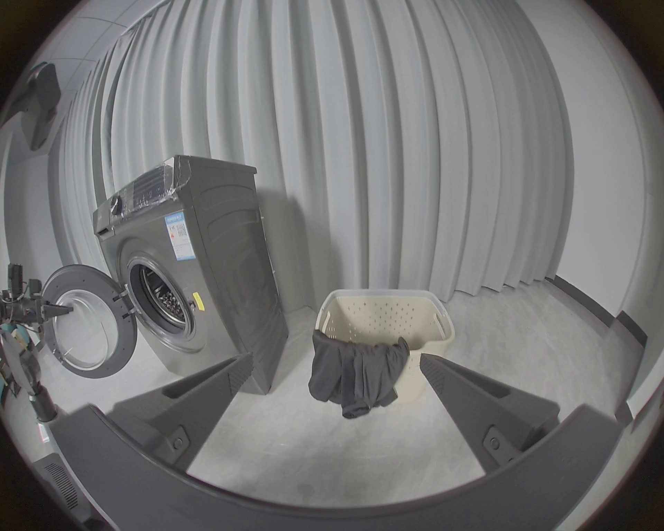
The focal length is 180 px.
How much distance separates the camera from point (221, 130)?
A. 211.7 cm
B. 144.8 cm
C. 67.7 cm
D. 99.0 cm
C
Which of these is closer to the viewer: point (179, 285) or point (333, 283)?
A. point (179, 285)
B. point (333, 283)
A
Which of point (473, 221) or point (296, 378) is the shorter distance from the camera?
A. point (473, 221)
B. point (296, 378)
B
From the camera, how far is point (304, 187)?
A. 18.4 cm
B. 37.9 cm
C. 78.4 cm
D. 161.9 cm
C
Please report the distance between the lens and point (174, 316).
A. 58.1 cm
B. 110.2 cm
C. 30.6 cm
A
